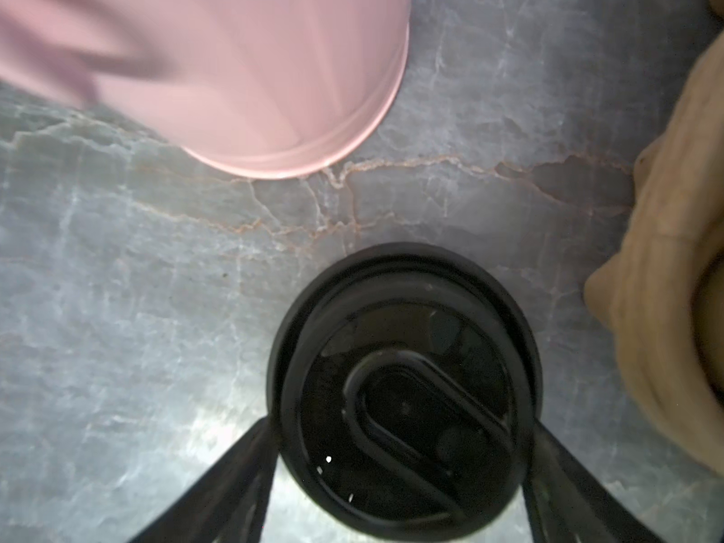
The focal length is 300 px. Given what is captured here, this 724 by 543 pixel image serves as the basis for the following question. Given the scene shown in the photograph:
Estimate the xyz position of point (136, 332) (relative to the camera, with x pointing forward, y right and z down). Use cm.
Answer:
(11.3, -7.5, 1.9)

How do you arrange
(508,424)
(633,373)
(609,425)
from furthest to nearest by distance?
(609,425) > (508,424) > (633,373)

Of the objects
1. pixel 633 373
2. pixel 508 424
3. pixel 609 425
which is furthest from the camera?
pixel 609 425

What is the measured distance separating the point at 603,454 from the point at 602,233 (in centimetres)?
7.5

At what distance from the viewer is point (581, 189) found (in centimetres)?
9.8

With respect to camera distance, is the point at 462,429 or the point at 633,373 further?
the point at 462,429

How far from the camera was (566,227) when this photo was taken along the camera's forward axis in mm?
100

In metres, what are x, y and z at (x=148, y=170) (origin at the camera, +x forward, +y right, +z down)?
(0.109, -0.070, -0.032)

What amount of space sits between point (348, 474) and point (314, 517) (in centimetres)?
3.7

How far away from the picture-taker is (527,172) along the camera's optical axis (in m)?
0.100

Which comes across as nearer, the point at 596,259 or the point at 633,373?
the point at 633,373

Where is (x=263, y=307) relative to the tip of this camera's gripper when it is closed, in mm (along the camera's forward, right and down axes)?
(14, -43, -36)

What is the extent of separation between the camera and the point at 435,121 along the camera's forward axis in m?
0.101

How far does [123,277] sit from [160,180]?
0.108ft

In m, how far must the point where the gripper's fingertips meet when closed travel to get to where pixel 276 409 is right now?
0.036

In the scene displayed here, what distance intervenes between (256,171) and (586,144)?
11.2 cm

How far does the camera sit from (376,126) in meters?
0.102

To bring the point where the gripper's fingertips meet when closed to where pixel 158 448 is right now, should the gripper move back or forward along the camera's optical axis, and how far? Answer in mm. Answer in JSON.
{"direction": "forward", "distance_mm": 19}

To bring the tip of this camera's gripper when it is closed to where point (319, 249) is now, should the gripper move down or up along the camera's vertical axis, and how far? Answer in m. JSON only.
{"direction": "up", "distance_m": 0.055}

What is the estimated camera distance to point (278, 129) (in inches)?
2.87

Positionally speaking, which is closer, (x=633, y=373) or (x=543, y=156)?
(x=633, y=373)

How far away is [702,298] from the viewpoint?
0.167 ft

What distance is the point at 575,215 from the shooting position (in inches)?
3.90

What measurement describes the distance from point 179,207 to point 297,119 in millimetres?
60

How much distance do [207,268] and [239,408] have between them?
0.046 m

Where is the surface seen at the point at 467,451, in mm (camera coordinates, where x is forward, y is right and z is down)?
(83, 30, 47)

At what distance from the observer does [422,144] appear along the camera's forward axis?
0.102 metres
